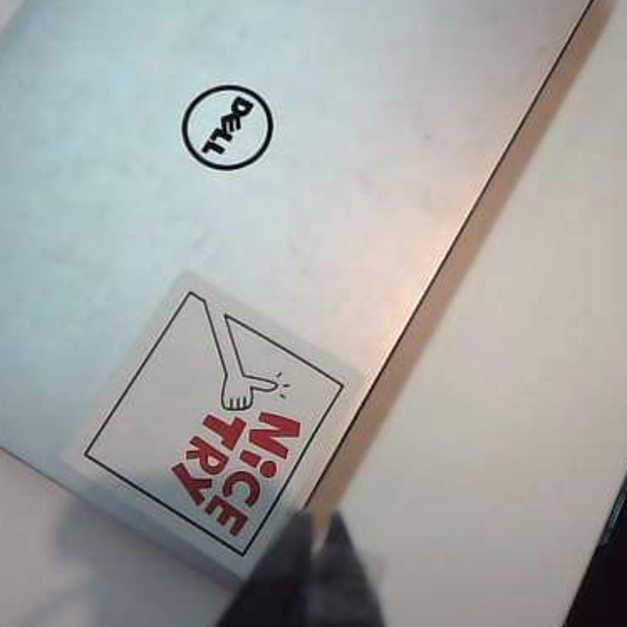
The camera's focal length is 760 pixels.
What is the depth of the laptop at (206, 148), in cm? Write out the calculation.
True size ≈ 22.4 cm
Edge pixels: (4, 30), (431, 279)
Size in pixels = √((431 - 4)² + (279 - 30)²) = 494 px
Distance from the camera = focal length × true size / size in pixels = 760 × 22.4 / 494 = 34.5 cm
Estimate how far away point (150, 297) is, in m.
0.323
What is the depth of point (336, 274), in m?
0.327
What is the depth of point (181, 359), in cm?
31.7
